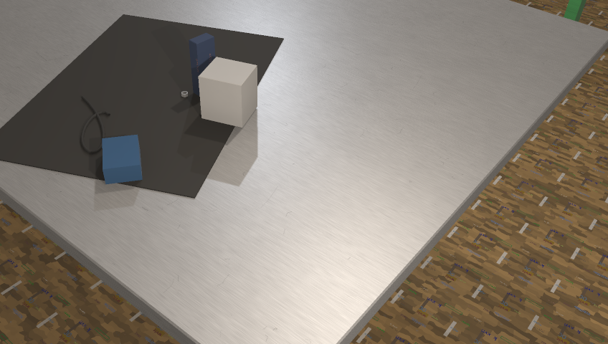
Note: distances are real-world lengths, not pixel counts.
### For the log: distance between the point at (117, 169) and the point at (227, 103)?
19 centimetres

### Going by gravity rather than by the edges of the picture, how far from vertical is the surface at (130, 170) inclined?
0°

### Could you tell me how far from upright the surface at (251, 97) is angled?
0°

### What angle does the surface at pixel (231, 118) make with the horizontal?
90°

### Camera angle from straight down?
50°

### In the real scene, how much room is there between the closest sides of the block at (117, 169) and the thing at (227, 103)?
11 centimetres

